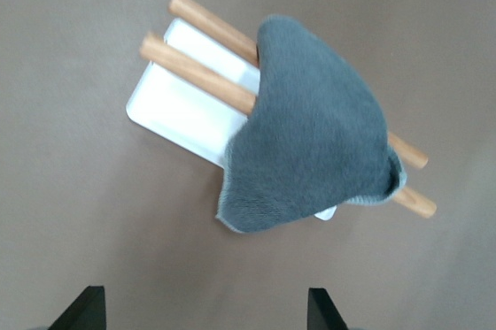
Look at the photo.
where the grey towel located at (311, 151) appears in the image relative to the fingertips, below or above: Above.
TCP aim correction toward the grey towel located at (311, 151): 6.4cm to the right, 6.5cm up.
